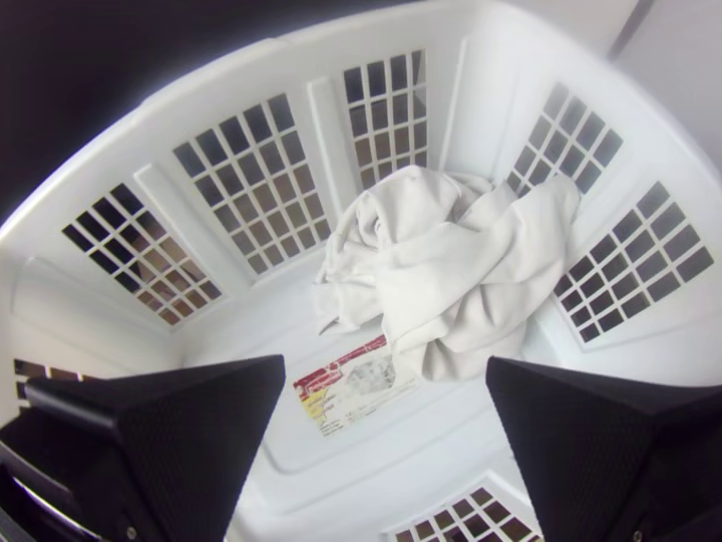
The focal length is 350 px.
1. Depth comparison between the spot at pixel 592,491 and the spot at pixel 271,484: which is farther?
spot at pixel 271,484
2. What's the camera depth reading for the spot at pixel 312,250 (cm)? Digits only.
38
3. Please verify whether the lens is less than 20 centimeters from the spot at pixel 400,503.
No
4. i need the depth for the spot at pixel 320,245
Measure in cm. Digits only.
38
5. depth from camera for the spot at pixel 394,398
Measure in cm. Digits only.
35
